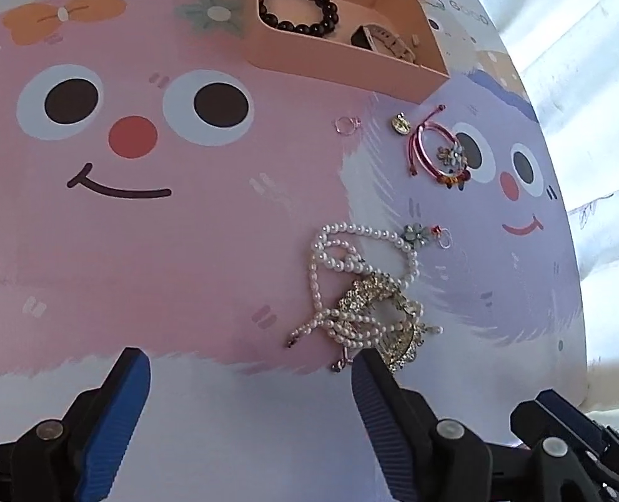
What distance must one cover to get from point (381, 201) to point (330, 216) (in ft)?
0.163

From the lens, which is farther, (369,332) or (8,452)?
(369,332)

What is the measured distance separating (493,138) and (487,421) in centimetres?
29.6

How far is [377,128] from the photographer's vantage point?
1.044ft

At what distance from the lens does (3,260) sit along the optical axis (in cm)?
18.2

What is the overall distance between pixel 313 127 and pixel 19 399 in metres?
0.285

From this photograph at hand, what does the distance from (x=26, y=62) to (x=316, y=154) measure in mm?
246

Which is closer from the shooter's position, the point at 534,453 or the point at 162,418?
the point at 534,453

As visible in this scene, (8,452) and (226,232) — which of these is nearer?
(8,452)

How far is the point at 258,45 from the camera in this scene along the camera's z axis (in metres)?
0.263

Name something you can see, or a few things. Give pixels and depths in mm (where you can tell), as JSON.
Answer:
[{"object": "black bead bracelet", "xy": [297, 5]}, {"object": "watch", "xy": [381, 41], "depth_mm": 345}, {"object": "pink tray", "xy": [343, 56], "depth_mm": 280}, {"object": "table", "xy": [198, 448], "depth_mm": 207}]

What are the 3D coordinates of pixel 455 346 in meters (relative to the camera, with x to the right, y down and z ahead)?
(0.124, 0.079, 0.299)

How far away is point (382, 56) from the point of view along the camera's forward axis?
0.280m

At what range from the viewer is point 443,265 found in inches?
12.23

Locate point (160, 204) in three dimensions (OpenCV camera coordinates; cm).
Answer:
(-9.5, -3.0, 23.2)

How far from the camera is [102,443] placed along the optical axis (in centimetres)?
6.9

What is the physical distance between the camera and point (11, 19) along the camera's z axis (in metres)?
0.210

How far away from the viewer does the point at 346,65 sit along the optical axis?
0.290m
